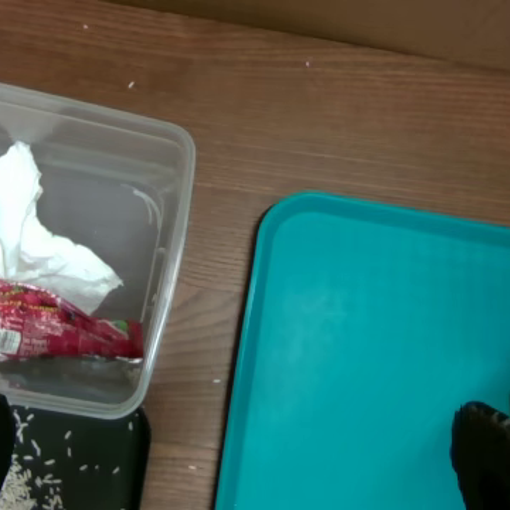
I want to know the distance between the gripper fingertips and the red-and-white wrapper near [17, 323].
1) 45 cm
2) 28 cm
2
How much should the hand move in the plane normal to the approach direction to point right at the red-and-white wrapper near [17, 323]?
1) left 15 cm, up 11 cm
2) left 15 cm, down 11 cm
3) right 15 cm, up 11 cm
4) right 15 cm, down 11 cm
2
